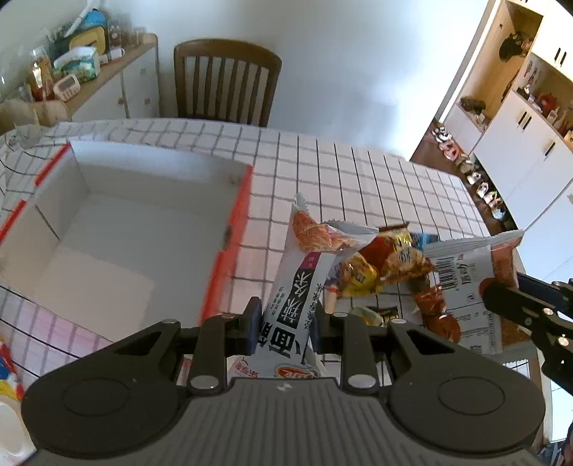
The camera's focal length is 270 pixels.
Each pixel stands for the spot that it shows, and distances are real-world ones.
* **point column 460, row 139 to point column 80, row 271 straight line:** 2.958m.
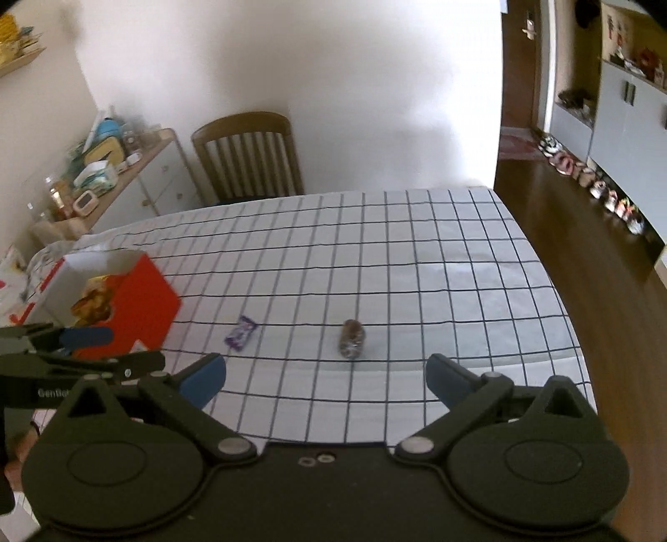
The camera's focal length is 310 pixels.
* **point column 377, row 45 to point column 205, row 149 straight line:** 0.739m.
